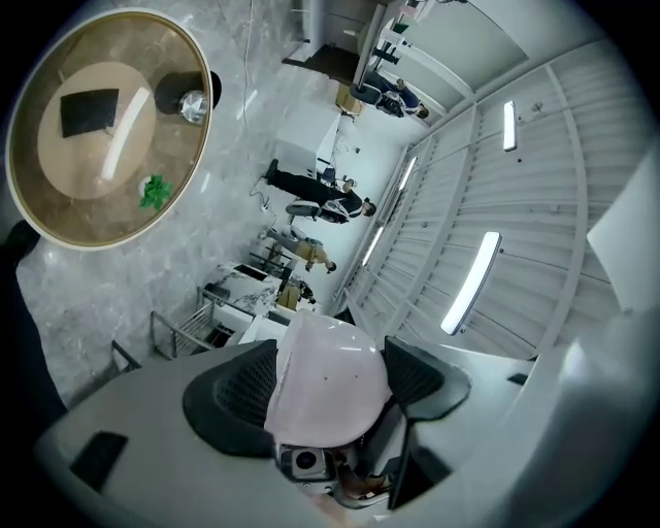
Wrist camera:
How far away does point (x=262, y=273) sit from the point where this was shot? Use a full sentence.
Looking through the camera, point (x=262, y=273) is about 2.13 metres away.

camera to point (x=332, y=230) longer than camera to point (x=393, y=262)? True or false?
true

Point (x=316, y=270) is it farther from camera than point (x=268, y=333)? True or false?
true

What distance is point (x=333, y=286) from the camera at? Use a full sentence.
Looking through the camera, point (x=333, y=286) is about 5.36 metres away.

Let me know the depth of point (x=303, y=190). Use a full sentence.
The camera is separated from point (x=303, y=190) by 2.07 metres.

